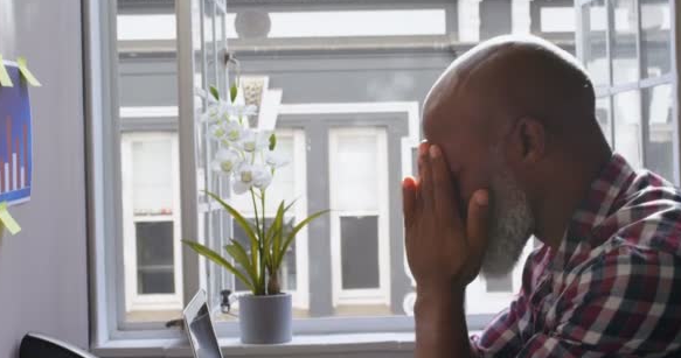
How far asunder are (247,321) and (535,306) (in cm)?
128

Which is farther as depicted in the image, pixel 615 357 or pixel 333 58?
pixel 333 58

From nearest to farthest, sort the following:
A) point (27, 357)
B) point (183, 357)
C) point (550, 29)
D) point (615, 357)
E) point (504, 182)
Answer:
point (615, 357) < point (504, 182) < point (27, 357) < point (183, 357) < point (550, 29)

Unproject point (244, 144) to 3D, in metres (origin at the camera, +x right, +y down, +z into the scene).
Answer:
(-0.24, -0.09, 2.30)

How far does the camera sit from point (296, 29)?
5.69 m

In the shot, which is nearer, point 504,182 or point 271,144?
point 504,182

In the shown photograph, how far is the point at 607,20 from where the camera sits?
8.29ft

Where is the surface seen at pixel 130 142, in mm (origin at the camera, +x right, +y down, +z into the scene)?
(-1483, -255, 6423)

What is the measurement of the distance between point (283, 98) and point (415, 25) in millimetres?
1056

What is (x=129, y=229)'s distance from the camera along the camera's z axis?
20.0ft

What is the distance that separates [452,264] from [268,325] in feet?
3.98

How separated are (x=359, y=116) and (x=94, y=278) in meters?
4.43

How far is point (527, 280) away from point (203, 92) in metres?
1.40

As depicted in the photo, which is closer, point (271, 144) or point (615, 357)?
point (615, 357)

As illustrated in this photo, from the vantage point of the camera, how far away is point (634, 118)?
2406 mm

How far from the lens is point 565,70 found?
3.45 feet

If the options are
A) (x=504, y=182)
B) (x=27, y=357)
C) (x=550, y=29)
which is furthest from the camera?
(x=550, y=29)

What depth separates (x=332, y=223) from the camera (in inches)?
258

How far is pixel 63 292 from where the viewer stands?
2055mm

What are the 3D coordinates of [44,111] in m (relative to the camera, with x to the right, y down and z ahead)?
(-0.63, -0.14, 1.93)

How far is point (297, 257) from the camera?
6596 mm

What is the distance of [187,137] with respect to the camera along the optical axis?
232 cm

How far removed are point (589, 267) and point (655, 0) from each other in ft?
5.14
